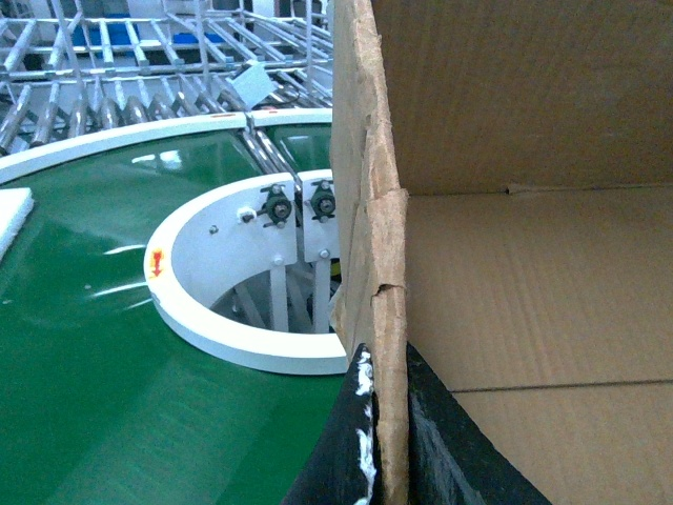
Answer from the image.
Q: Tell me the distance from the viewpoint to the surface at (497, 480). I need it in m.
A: 0.062 m.
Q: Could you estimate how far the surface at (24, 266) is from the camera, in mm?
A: 727 mm.
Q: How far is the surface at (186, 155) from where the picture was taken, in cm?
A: 117.5 cm.
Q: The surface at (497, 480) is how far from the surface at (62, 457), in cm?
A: 52.8 cm.
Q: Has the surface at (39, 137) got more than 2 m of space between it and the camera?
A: No.
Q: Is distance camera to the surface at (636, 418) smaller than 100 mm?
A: No.
